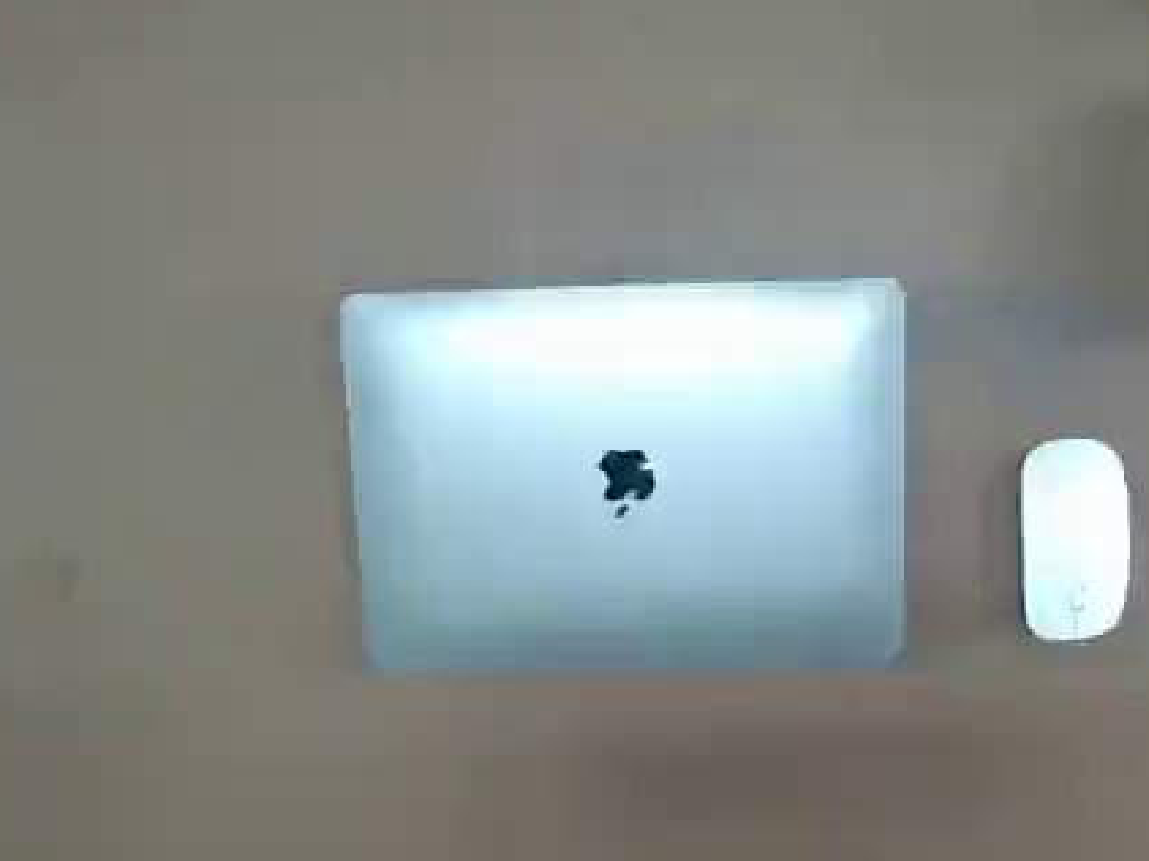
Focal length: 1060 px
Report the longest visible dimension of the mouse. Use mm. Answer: 112 mm
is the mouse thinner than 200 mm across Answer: yep
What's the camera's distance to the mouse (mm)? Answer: 579 mm
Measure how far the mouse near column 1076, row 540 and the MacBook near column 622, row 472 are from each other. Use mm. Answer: 253 mm
